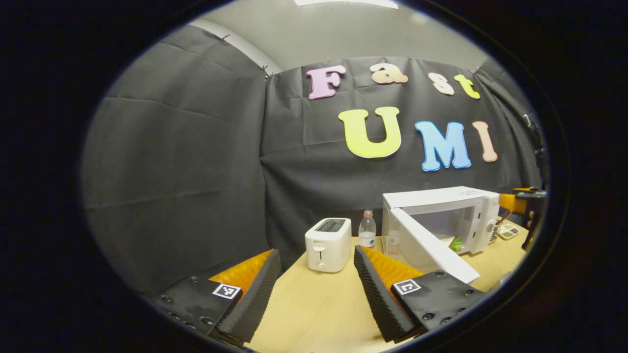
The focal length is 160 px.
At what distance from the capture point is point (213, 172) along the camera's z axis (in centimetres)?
61.1

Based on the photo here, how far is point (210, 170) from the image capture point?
600 millimetres

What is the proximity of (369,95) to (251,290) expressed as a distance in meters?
1.05

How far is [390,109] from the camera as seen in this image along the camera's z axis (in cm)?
74.1

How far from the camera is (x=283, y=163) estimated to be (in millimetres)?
885

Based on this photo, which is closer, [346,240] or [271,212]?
[346,240]

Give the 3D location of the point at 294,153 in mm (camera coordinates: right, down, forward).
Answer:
(-107, -168, 874)

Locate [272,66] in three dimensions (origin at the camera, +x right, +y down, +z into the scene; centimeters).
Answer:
(-62.9, -198.6, 178.0)

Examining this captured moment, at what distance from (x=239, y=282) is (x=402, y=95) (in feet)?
3.62

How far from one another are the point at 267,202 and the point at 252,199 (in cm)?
11.7

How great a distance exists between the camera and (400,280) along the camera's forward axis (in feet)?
0.23

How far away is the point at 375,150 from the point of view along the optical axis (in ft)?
2.47

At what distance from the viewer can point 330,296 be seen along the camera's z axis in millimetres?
328

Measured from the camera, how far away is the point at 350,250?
57.3 centimetres

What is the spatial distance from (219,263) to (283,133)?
88.8cm

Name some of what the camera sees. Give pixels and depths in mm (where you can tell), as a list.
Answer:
- white toaster (327,244): 455 mm
- microwave (441,201): 355 mm
- sandwich (455,243)
- clear bottle (366,229)

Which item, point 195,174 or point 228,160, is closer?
point 195,174

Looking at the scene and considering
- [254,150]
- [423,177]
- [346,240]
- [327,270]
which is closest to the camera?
[327,270]
